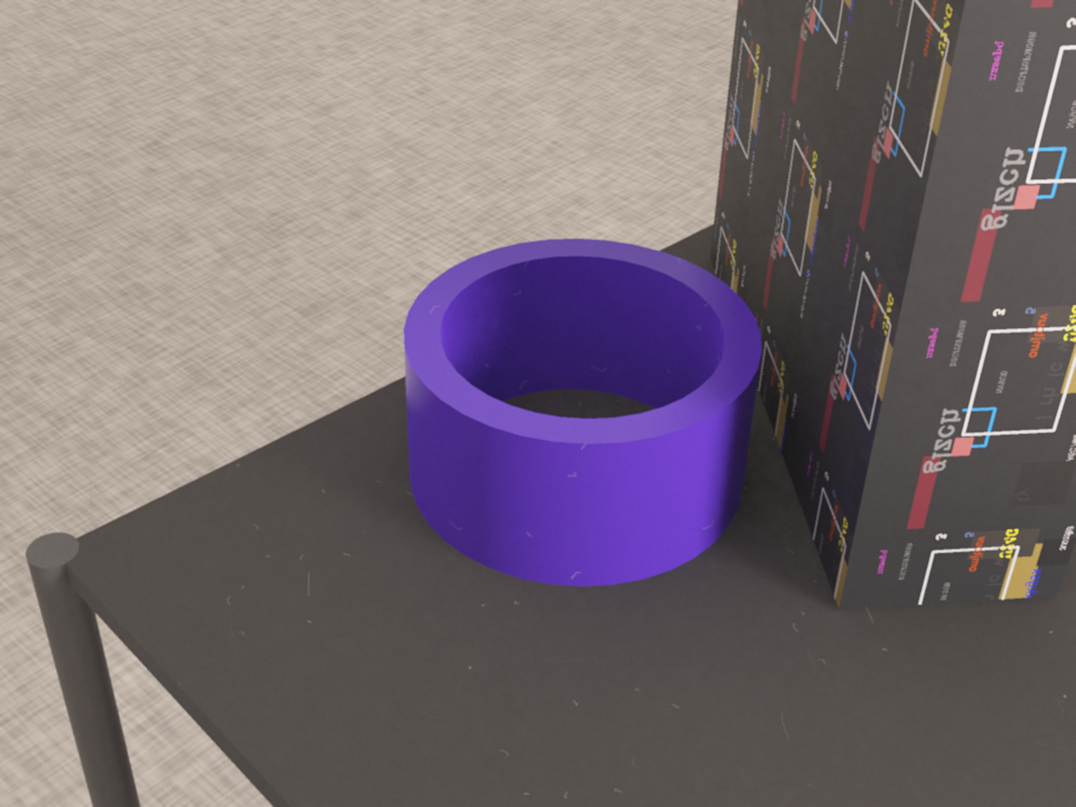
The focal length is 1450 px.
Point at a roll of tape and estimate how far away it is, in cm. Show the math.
Pixel: (575, 469)
Edges: (407, 412), (752, 412)
Size in the image = 752 - 407 = 345 px
True size ≈ 9.0 cm
Distance = focal length * true size / size in the image = 1450 * 9.0 / 345 = 37.8 cm
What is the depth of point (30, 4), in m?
1.461
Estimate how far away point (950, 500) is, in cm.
35.4
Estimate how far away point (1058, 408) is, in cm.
34.0
